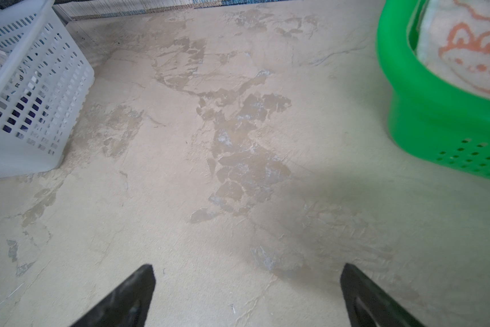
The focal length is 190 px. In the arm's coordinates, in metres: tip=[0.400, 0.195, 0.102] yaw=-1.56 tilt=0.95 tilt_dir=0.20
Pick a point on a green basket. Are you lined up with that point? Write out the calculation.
Green basket: pixel (471, 122)
Going straight down, the gripper lands at: (271, 274)
Gap right in the picture: about 0.109 m
Gap up in the picture: about 0.058 m
Picture right, in the arm's axes = (cos(yaw), sin(yaw)) = (cos(-1.56), sin(-1.56)) = (0.011, -1.000)
Picture up, in the arm's axes = (-sin(yaw), cos(yaw)) = (1.000, 0.011)
Move = gap right * picture right + gap up * picture up = 0.109 * (0.011, -1.000) + 0.058 * (1.000, 0.011) = (0.059, -0.108) m
New position = tip + move = (0.400, 0.195) + (0.059, -0.108) = (0.459, 0.087) m
Distance to move = sqrt(0.059^2 + (-0.108)^2) = 0.123 m
Lined up (within 0.02 m)? 0.123 >= 0.02, so no
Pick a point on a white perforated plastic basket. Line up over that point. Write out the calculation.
White perforated plastic basket: pixel (30, 104)
Going straight down, the gripper lands at: (271, 274)
Gap right in the picture: about -0.294 m
Gap up in the picture: about 0.185 m
Picture right, in the arm's axes = (cos(yaw), sin(yaw)) = (cos(-1.56), sin(-1.56)) = (0.011, -1.000)
Picture up, in the arm's axes = (-sin(yaw), cos(yaw)) = (1.000, 0.011)
Move = gap right * picture right + gap up * picture up = -0.294 * (0.011, -1.000) + 0.185 * (1.000, 0.011) = (0.182, 0.296) m
New position = tip + move = (0.400, 0.195) + (0.182, 0.296) = (0.582, 0.491) m
Distance to move = sqrt(0.182^2 + 0.296^2) = 0.347 m
Already lined up (within 0.02 m)? 0.347 >= 0.02, so no
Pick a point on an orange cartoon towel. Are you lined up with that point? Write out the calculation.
Orange cartoon towel: pixel (470, 49)
Going straight down, the gripper lands at: (271, 274)
Gap right in the picture: about 0.173 m
Gap up in the picture: about 0.146 m
Picture right, in the arm's axes = (cos(yaw), sin(yaw)) = (cos(-1.56), sin(-1.56)) = (0.011, -1.000)
Picture up, in the arm's axes = (-sin(yaw), cos(yaw)) = (1.000, 0.011)
Move = gap right * picture right + gap up * picture up = 0.173 * (0.011, -1.000) + 0.146 * (1.000, 0.011) = (0.148, -0.171) m
New position = tip + move = (0.400, 0.195) + (0.148, -0.171) = (0.548, 0.024) m
Distance to move = sqrt(0.148^2 + (-0.171)^2) = 0.226 m
Lined up (within 0.02 m)? 0.226 >= 0.02, so no
